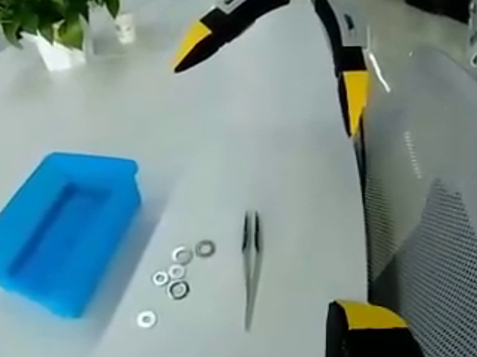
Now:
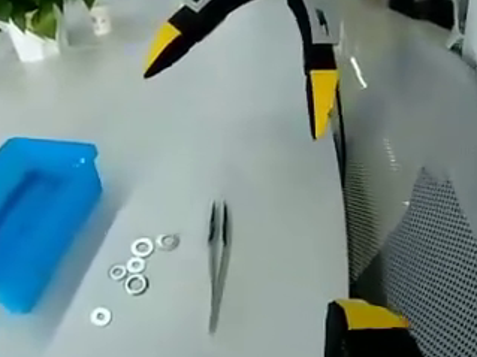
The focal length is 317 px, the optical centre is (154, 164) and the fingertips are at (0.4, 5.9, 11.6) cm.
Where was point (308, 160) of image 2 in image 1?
[333, 170]
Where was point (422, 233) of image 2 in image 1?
[434, 241]
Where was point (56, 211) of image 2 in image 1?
[98, 223]
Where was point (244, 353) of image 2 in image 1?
[275, 351]
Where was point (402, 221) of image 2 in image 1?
[416, 230]
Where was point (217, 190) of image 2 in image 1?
[249, 199]
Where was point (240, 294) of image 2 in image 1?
[272, 297]
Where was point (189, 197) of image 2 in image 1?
[222, 206]
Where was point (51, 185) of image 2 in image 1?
[92, 199]
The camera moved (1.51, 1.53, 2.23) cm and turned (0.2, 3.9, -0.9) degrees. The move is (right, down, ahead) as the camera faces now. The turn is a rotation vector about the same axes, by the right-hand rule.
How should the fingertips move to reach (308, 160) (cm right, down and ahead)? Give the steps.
Match in image 1: (333, 170)
Lens distortion: too large to triangulate
Depth ~ 31.7 cm
Right of the camera ~ 16.8 cm
Down from the camera ~ -0.4 cm
From the fingertips = (right, down, depth) - fingertips = (16.8, -0.4, 31.7) - (0.4, 5.9, 11.6) = (16.4, -6.3, 20.1) cm
Would closing now pinch that exact spot? no
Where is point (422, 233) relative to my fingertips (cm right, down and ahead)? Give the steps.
Match in image 1: (434, 241)
Lens distortion: too large to triangulate
Depth ~ 18.2 cm
Right of the camera ~ 21.5 cm
Down from the camera ~ 5.6 cm
From the fingertips = (right, down, depth) - fingertips = (21.5, 5.6, 18.2) - (0.4, 5.9, 11.6) = (21.1, -0.3, 6.6) cm
Would closing now pinch that exact spot? no
